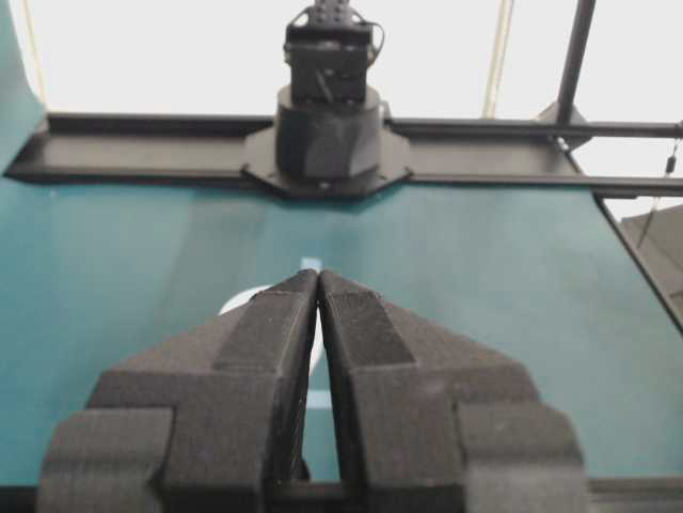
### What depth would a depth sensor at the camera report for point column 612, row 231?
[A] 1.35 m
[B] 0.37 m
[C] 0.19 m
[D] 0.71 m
[D]

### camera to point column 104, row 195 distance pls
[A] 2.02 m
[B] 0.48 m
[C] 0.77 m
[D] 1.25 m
[C]

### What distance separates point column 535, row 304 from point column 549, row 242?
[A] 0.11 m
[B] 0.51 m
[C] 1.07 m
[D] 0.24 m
[A]

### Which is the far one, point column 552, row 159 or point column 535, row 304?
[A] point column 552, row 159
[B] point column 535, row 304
[A]

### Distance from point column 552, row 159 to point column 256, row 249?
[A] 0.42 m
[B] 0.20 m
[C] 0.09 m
[A]

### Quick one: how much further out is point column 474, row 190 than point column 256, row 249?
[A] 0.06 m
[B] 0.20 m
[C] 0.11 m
[C]

